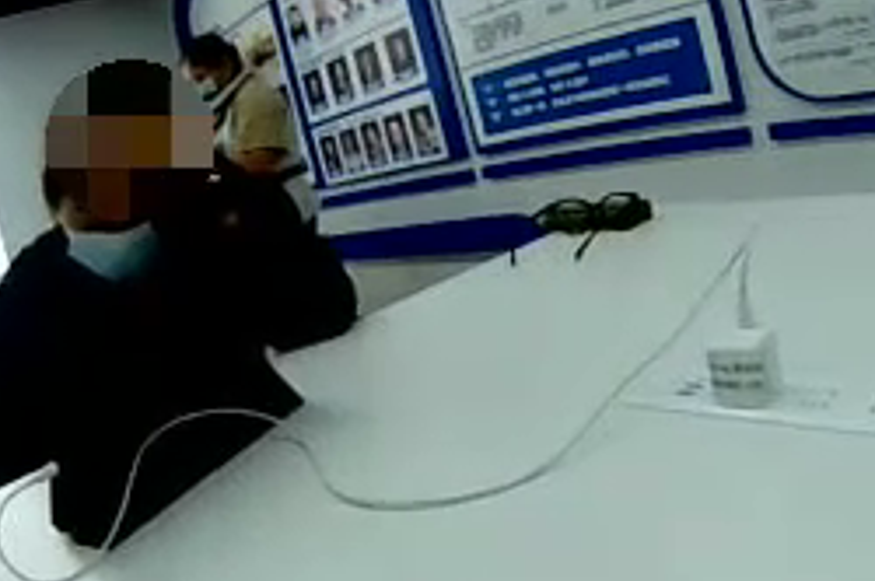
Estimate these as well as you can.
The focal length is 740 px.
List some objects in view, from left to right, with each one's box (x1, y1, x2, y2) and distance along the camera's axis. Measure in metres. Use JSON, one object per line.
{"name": "black sunglasses", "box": [532, 192, 654, 262], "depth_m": 0.971}
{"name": "white power adapter", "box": [707, 245, 784, 410], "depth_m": 0.385}

